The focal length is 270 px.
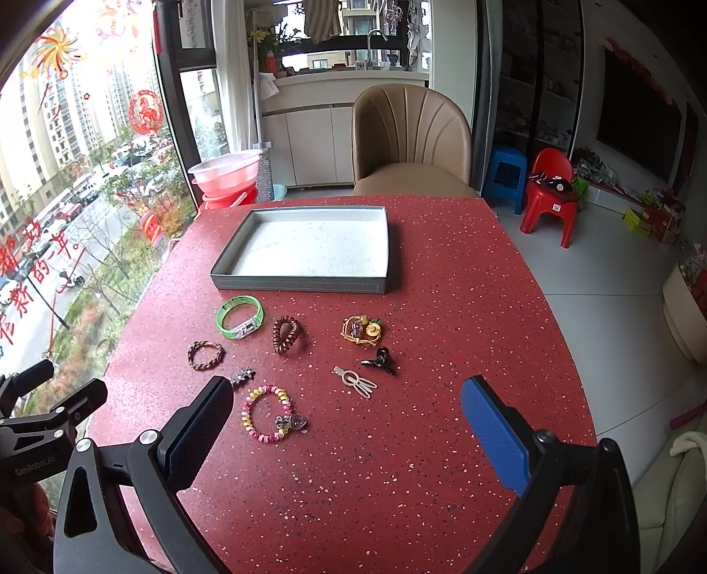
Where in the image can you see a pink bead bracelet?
(269, 417)

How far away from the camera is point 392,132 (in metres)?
1.033

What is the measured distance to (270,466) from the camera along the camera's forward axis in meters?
0.251

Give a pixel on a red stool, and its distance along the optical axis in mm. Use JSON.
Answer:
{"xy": [545, 203], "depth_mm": 1253}

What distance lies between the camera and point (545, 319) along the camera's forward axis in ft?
1.177

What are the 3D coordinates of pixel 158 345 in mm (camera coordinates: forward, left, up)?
(364, 307, -71)

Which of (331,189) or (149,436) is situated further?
(331,189)

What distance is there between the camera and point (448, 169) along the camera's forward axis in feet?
3.356

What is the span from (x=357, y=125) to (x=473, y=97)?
2.902 ft

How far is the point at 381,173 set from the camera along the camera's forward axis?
1.018 metres

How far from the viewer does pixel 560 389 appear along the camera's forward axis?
0.907 feet

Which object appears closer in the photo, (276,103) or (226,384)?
(226,384)

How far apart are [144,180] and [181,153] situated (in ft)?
1.063

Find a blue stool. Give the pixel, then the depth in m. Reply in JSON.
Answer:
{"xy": [507, 176], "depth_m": 1.507}

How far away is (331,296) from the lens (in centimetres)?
41.4

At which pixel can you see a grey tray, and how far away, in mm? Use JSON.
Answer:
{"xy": [300, 285], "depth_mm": 411}

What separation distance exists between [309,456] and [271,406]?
0.253 feet

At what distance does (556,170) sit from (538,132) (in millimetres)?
457

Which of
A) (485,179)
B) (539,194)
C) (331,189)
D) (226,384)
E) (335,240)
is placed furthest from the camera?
(331,189)

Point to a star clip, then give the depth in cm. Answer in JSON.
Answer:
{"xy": [241, 377], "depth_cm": 31.9}

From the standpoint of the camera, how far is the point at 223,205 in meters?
1.192

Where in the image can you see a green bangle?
[239, 316]

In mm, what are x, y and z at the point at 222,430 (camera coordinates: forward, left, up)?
(278, 149, -157)
